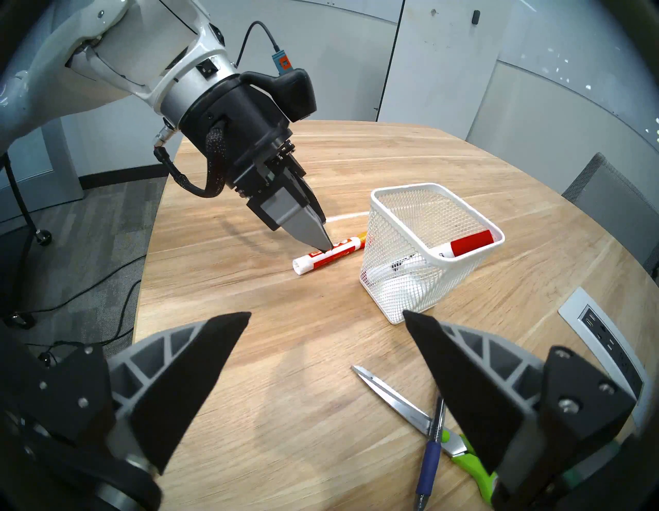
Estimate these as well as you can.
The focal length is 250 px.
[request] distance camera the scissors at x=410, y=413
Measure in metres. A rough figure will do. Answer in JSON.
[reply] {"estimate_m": 0.18}
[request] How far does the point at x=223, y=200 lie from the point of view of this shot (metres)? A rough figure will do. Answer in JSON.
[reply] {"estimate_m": 0.37}
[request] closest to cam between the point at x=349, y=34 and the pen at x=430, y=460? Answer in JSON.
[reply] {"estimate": "pen at x=430, y=460"}
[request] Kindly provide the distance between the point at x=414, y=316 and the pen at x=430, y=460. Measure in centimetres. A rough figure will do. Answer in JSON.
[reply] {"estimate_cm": 13}
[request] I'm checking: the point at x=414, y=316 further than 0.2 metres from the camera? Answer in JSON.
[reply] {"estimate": false}
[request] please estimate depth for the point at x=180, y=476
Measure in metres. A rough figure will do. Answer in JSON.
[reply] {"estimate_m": 0.13}
